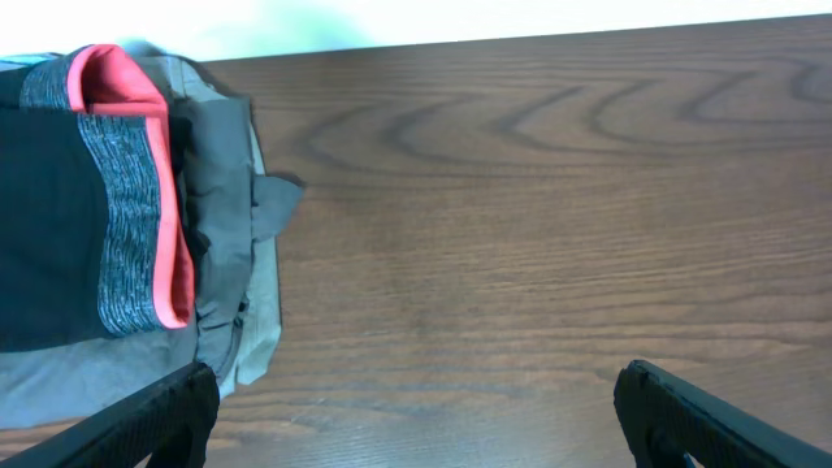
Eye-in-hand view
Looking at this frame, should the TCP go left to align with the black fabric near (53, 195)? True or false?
true
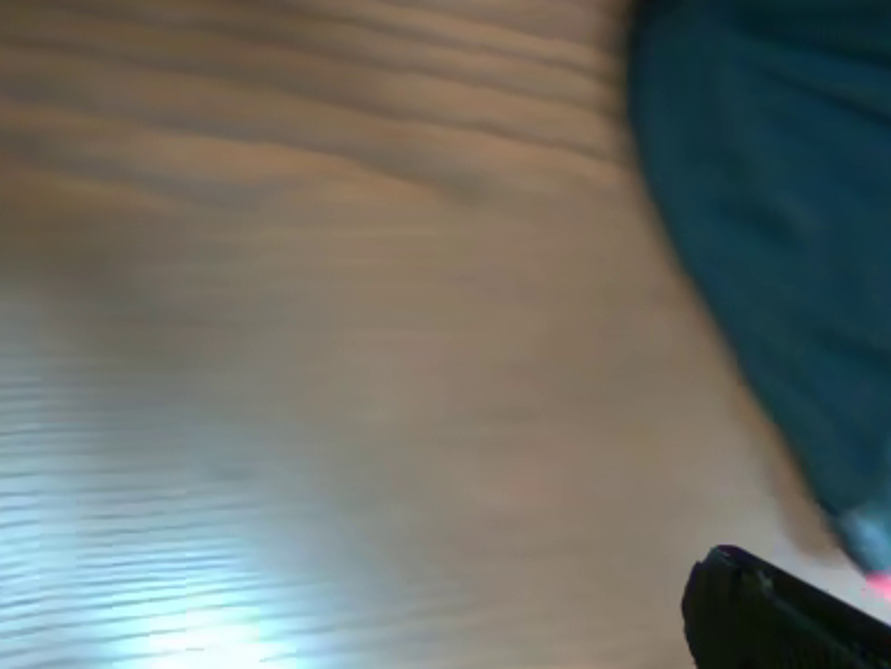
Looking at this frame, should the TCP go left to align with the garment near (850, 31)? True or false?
false
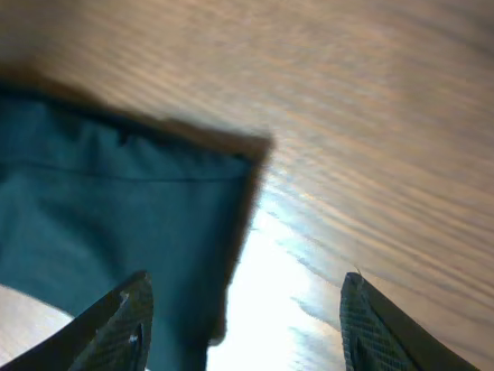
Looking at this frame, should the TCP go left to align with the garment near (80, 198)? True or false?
true
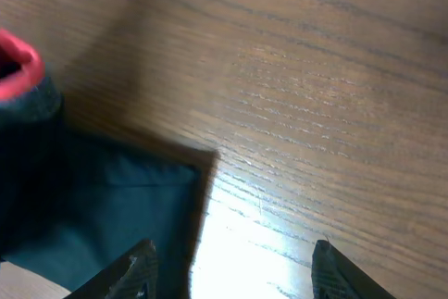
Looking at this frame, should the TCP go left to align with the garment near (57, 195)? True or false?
true
